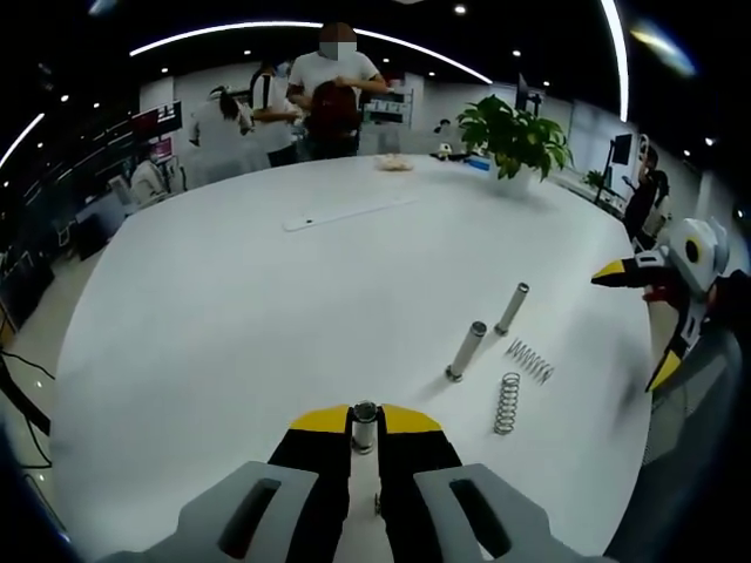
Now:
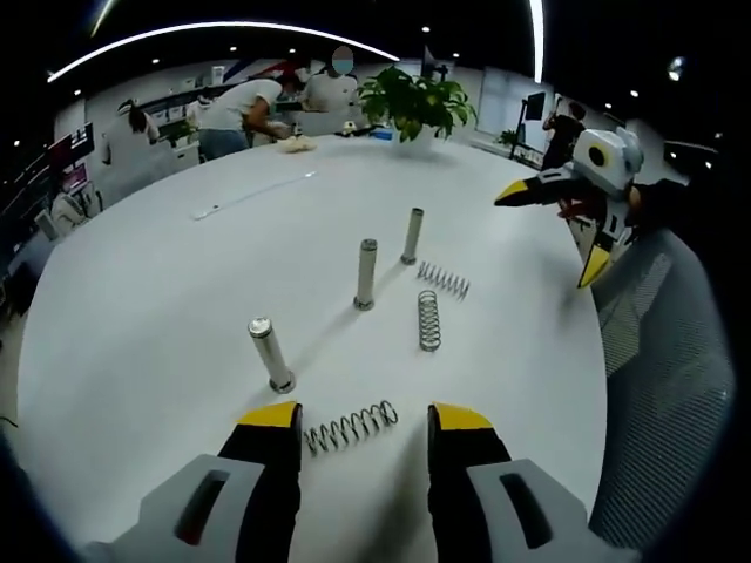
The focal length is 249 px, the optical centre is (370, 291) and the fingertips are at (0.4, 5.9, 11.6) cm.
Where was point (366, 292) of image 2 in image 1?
[461, 368]
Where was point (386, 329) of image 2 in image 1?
[468, 404]
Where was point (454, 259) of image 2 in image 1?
[542, 335]
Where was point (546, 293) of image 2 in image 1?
[613, 385]
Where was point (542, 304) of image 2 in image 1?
[608, 398]
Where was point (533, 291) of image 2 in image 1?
[603, 382]
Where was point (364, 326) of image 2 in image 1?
[450, 398]
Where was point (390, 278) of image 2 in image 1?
[482, 349]
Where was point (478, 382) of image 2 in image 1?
[533, 472]
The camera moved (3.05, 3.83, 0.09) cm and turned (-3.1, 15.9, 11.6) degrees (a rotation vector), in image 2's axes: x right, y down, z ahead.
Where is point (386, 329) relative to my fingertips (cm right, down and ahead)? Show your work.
Same point in image 1: (468, 404)
Lens distortion: too large to triangulate
Depth ≈ 18.8 cm
Right of the camera = (x - centre x) · depth / focal length = (386 - 370) · 18.8 / 249 = 1.2 cm
Down from the camera = (y - centre y) · depth / focal length = (329 - 291) · 18.8 / 249 = 2.9 cm
Offset = (right, down, depth) - fingertips = (1.2, 2.9, 18.8) - (0.4, 5.9, 11.6) = (0.8, -3.0, 7.2) cm
Between the fingers? no
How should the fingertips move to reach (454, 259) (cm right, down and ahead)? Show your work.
Same point in image 1: (542, 335)
Lens distortion: too large to triangulate
Depth ≈ 27.1 cm
Right of the camera ≈ 9.6 cm
Down from the camera ≈ -3.7 cm
Offset = (right, down, depth) - fingertips = (9.6, -3.7, 27.1) - (0.4, 5.9, 11.6) = (9.2, -9.6, 15.5) cm
Between the fingers? no
